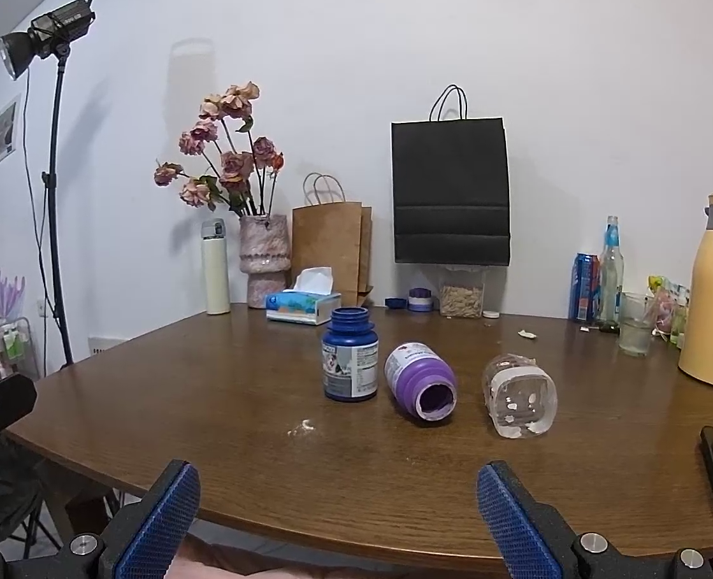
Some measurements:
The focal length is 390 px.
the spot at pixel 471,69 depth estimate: 0.853 m
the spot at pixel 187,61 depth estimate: 1.042 m
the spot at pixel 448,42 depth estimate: 0.855 m
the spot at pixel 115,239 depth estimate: 1.216 m
